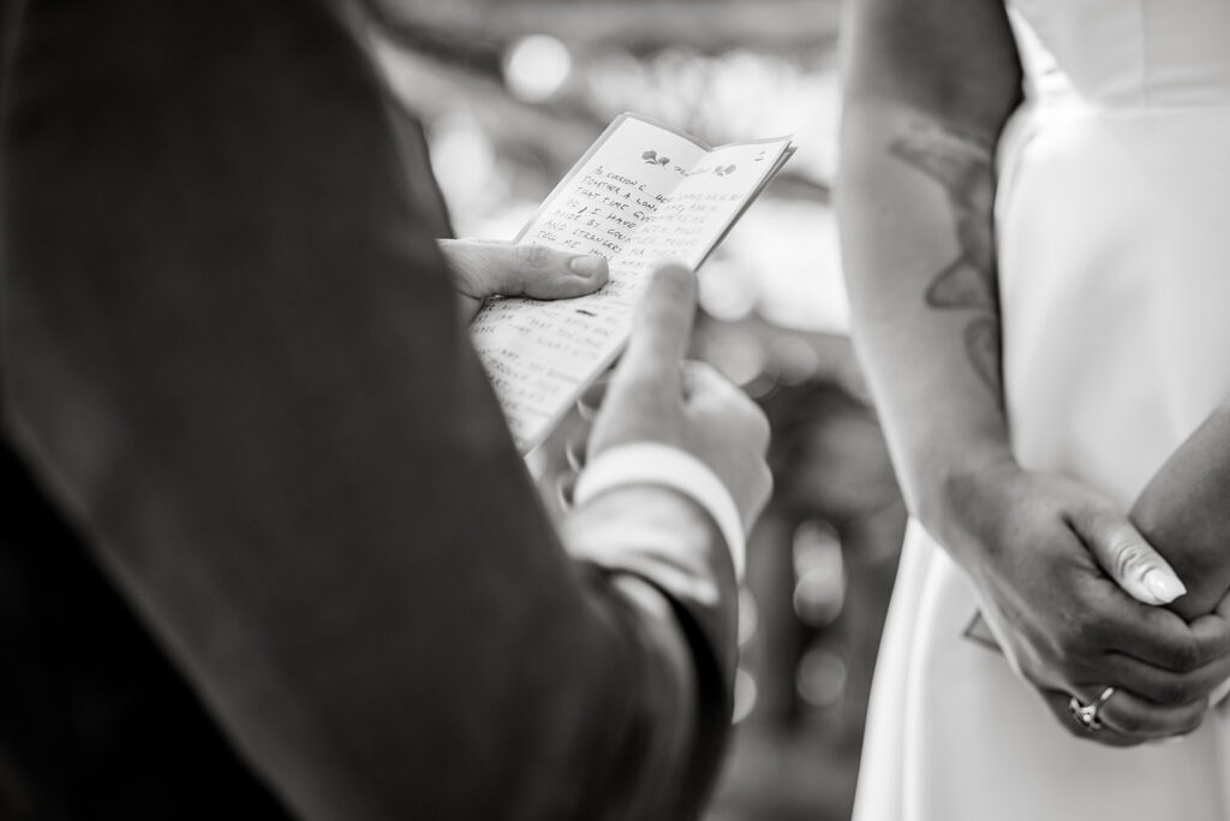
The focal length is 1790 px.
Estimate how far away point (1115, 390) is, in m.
1.126
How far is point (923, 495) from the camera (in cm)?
113.6
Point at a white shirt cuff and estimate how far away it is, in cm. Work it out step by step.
Pixel: (667, 476)
Endpoints: (598, 456), (741, 518)
Size in pixels = √((741 − 598)² + (518 − 456)²) = 156 px
True size ≈ 7.0 cm
Distance = focal length × true size ÷ size in pixels = 1790 × 7.0 ÷ 156 = 80.3 cm
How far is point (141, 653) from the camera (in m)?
0.711
